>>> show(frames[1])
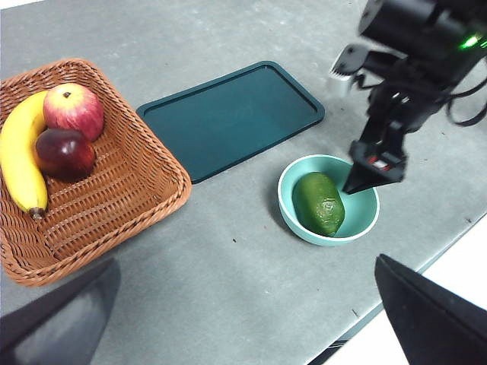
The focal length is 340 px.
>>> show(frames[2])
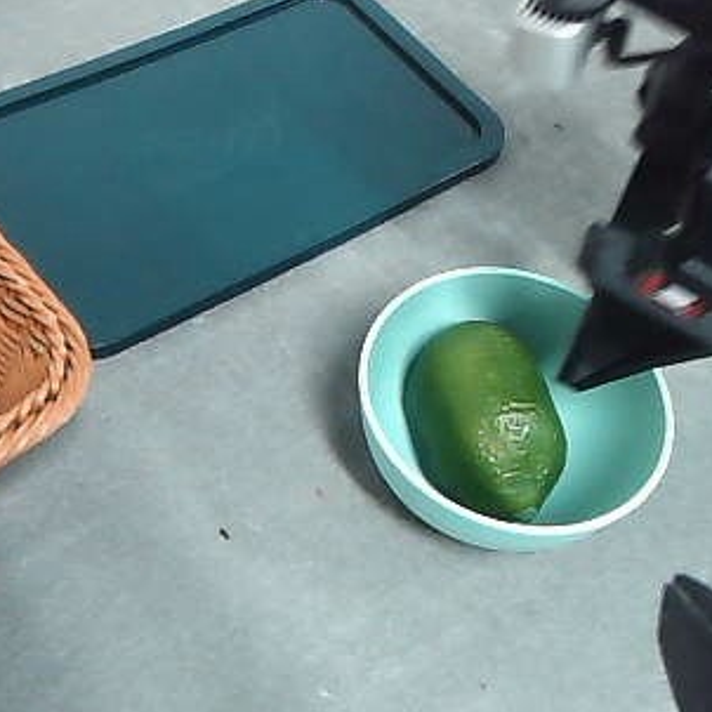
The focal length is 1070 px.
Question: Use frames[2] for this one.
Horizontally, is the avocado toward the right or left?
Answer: Right.

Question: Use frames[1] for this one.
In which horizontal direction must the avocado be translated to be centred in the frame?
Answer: Left.

